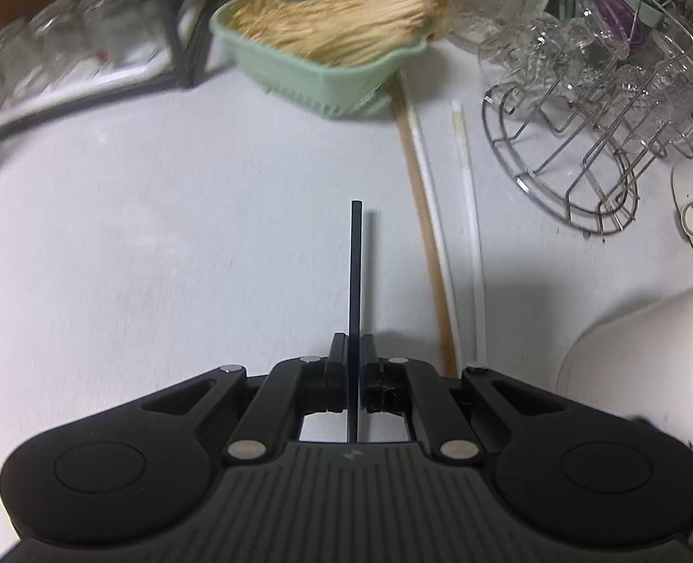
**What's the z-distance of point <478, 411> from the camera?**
8.3 cm

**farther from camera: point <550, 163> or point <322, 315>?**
point <550, 163>

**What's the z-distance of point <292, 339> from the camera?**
19.1 cm

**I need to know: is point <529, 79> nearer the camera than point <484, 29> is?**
yes

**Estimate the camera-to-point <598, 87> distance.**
20.7 cm

